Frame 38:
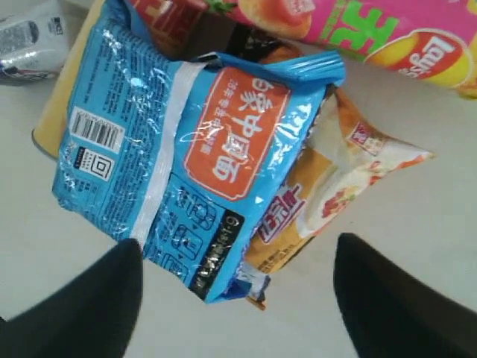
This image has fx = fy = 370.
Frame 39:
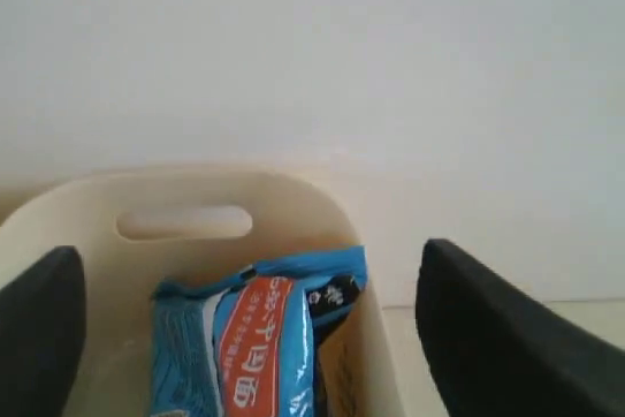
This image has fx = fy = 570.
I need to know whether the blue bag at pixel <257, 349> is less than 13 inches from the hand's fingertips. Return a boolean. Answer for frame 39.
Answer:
True
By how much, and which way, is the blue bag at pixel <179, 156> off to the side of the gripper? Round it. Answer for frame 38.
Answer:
Left by 1 inch.
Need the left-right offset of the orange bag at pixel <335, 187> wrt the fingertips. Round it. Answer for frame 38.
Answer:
Right by 2 inches.
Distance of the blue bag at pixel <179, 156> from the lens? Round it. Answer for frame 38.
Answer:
8 inches.
